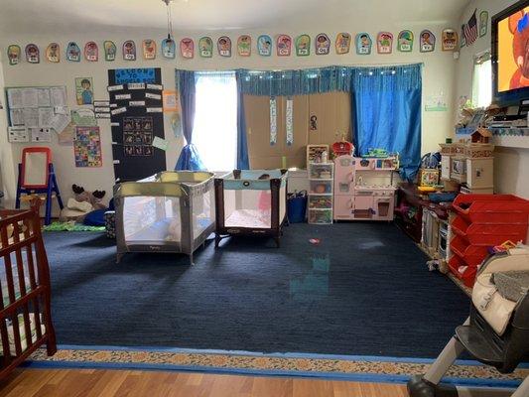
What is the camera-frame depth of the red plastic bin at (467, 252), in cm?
297.5
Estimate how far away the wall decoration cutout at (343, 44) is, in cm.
514.1
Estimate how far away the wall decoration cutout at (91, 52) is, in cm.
539.1
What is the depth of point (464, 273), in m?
3.091
